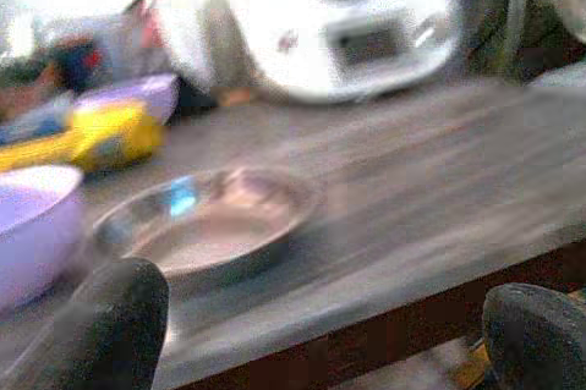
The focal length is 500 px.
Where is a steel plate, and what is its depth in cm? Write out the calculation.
Pixel: (211, 225)
Opposite edges: (89, 241), (311, 213)
Size in pixels = sqrt((311 - 89)**2 + (241 - 213)**2) = 224 px
True size ~ 15.2 cm
Distance from the camera = focal length * true size / size in pixels = 500 * 15.2 / 224 = 33.9 cm
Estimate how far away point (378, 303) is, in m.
0.285
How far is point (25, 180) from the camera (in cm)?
37.0
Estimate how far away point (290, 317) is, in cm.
27.6
